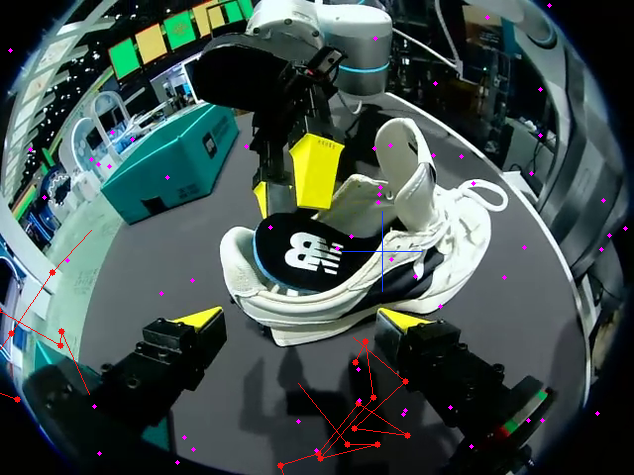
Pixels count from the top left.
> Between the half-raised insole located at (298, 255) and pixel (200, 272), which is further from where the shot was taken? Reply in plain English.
Measured from the camera, the farther of pixel (200, 272) and the half-raised insole located at (298, 255) is pixel (200, 272).
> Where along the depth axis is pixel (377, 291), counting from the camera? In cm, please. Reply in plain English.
As far as I can tell, pixel (377, 291) is 13.8 centimetres from the camera.
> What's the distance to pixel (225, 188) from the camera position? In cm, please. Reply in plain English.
As far as I can tell, pixel (225, 188) is 39.7 centimetres from the camera.
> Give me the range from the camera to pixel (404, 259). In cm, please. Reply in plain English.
Pixel (404, 259) is at a depth of 13.1 centimetres.
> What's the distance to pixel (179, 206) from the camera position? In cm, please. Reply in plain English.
The range from the camera to pixel (179, 206) is 40.1 centimetres.
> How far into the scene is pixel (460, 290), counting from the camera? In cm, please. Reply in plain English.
In camera coordinates, pixel (460, 290) has a depth of 18.9 centimetres.
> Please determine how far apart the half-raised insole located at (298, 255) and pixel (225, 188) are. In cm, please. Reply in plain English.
Measured point to point, the half-raised insole located at (298, 255) and pixel (225, 188) are 32.5 centimetres apart.
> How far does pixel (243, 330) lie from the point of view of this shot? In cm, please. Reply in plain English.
Pixel (243, 330) is at a depth of 21.0 centimetres.
